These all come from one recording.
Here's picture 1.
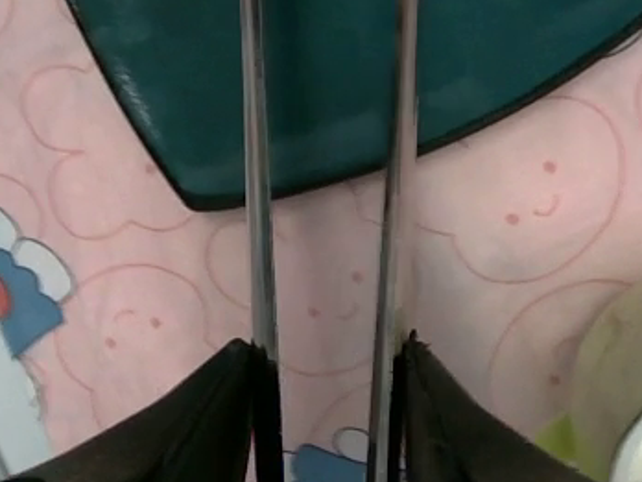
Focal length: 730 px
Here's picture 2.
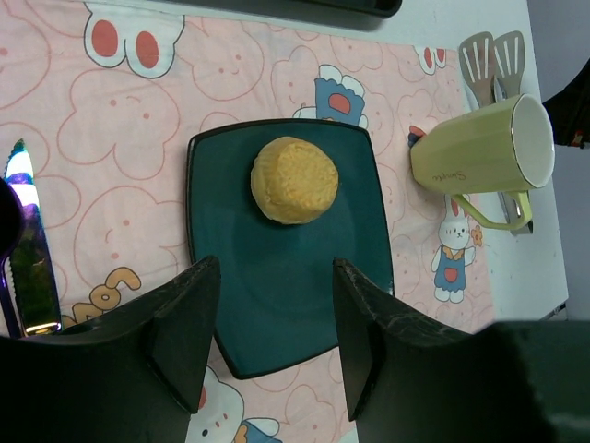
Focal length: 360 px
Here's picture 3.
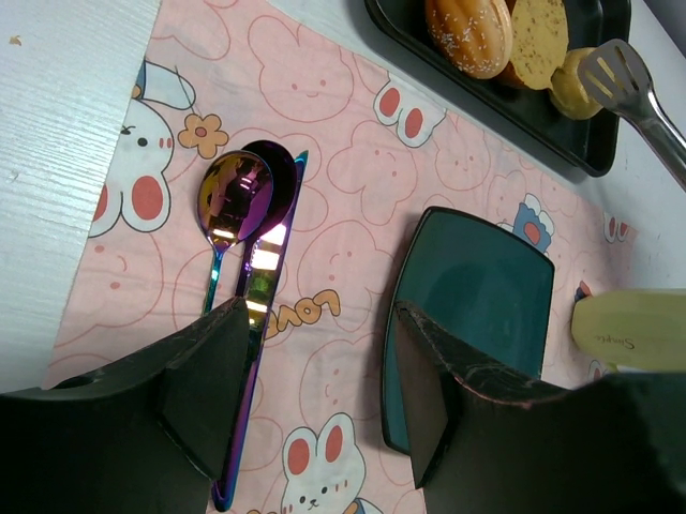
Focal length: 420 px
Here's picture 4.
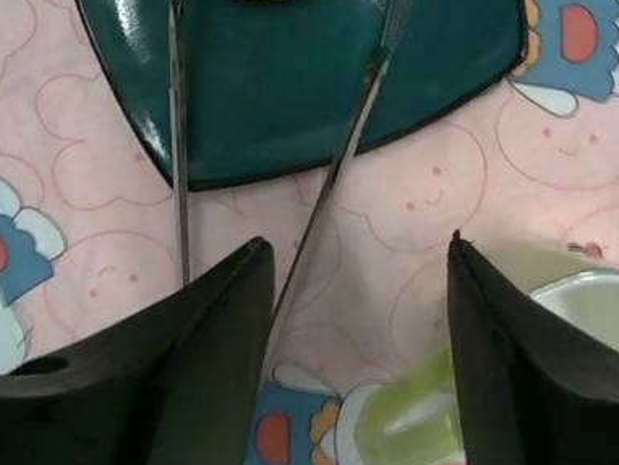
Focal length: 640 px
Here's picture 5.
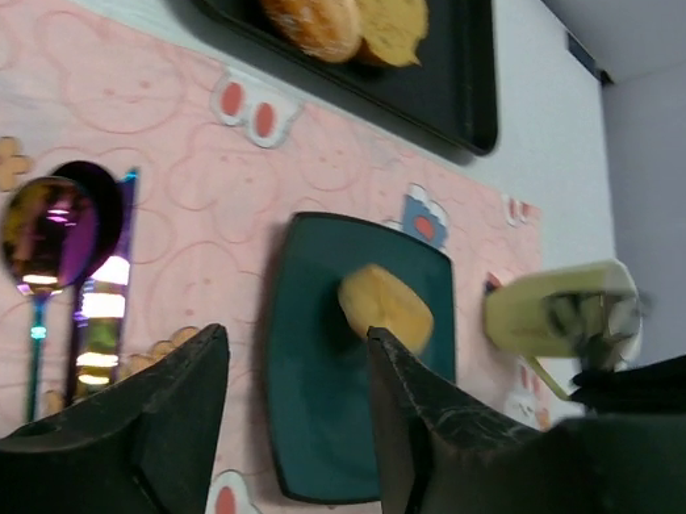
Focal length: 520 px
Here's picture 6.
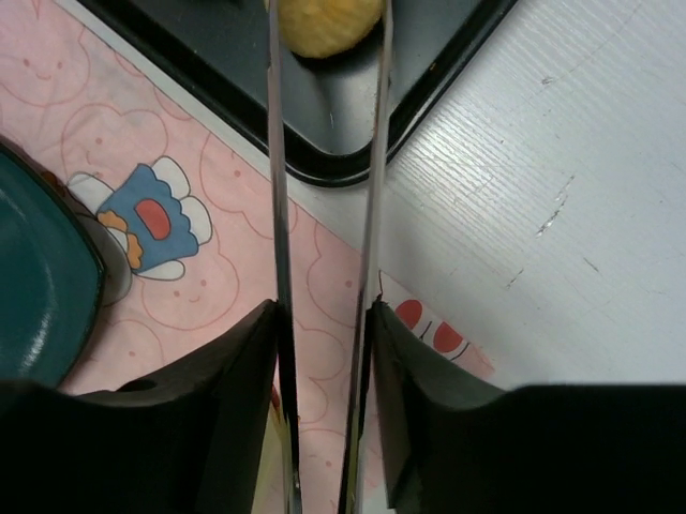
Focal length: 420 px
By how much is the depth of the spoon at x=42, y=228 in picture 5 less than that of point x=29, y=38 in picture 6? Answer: 32 mm.
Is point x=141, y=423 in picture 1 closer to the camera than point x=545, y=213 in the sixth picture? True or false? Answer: True.
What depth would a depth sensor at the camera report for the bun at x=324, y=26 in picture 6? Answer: 191 mm.
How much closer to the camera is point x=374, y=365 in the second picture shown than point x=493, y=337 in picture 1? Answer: 170 mm.
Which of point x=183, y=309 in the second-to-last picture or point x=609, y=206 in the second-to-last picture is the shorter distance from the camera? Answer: Point x=183, y=309 in the second-to-last picture.
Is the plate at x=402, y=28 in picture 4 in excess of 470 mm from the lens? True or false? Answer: False.
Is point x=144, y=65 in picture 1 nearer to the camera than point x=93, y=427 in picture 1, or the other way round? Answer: Point x=144, y=65 in picture 1.
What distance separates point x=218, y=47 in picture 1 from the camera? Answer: 237 mm.
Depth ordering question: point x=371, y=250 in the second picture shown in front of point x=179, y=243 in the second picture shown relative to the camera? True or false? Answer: False.
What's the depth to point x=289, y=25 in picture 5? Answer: 329 mm.
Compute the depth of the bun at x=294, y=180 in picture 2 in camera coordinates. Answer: 247 mm.
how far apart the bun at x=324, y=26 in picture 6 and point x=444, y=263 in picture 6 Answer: 132 mm.
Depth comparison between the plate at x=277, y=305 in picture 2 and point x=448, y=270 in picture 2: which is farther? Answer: Point x=448, y=270 in picture 2.
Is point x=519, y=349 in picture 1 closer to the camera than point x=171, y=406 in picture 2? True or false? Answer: False.
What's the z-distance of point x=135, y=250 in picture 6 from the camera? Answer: 257 mm.
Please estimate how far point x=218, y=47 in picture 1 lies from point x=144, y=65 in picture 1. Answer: 26 mm.
